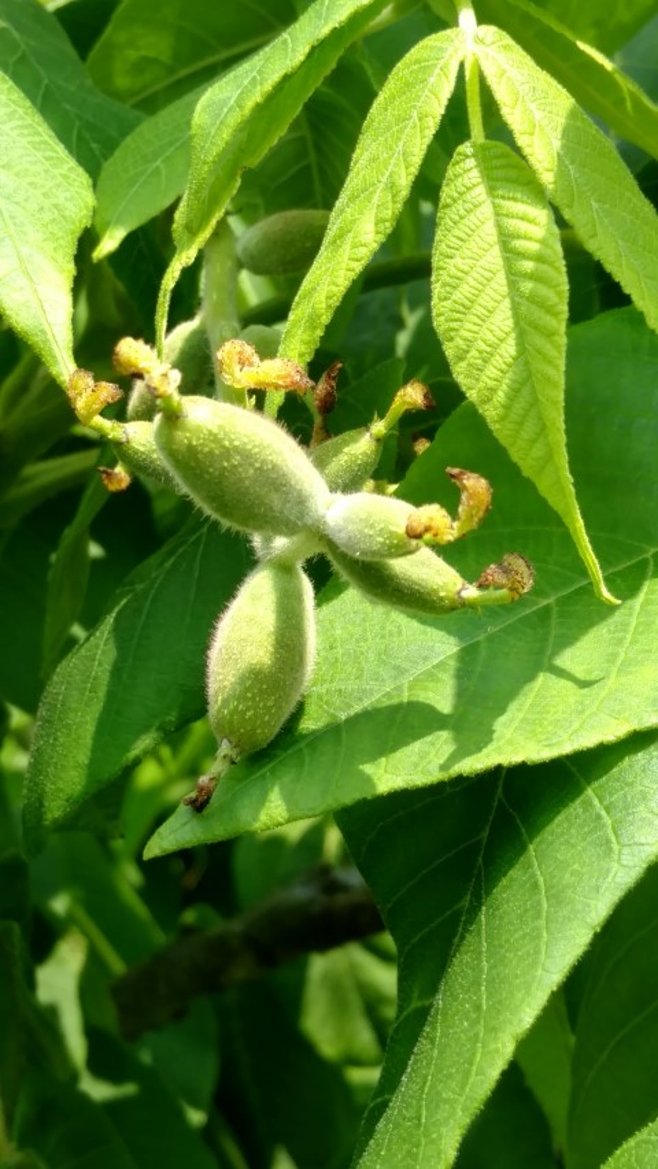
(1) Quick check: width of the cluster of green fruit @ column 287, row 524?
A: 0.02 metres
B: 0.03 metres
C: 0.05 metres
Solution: C
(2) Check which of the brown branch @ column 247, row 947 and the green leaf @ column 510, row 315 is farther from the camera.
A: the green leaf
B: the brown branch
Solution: B
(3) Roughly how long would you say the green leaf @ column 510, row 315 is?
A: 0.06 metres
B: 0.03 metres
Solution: A
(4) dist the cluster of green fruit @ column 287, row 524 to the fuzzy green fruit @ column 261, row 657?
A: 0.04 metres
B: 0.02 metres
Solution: B
